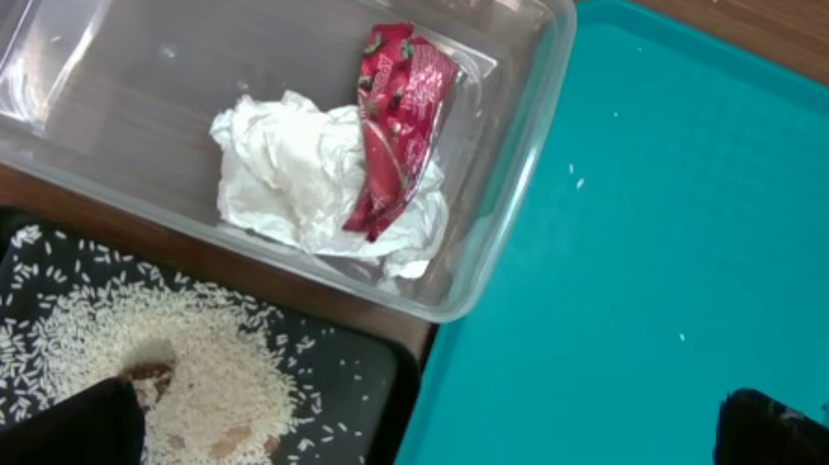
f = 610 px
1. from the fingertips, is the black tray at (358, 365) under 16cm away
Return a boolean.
False
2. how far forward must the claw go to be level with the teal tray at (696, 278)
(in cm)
28.2cm in the pointing direction.
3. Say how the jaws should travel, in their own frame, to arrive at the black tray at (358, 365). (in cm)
The gripper should go 4.6cm left, 19.1cm down and 22.7cm forward.
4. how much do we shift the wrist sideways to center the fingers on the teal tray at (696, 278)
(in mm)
From here, 184mm right.
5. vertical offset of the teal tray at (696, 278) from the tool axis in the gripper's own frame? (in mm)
For the arm to point straight at the teal tray at (696, 278), its up/down shift in the gripper frame is 162mm down.
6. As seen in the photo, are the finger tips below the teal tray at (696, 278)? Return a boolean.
True.
